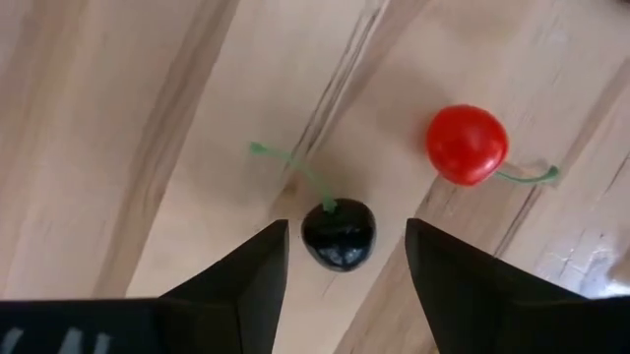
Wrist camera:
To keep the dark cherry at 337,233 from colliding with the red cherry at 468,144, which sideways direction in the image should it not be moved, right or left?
right
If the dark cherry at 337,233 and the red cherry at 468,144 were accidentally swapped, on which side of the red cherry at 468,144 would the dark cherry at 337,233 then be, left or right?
right
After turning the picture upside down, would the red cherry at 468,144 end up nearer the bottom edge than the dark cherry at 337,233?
yes
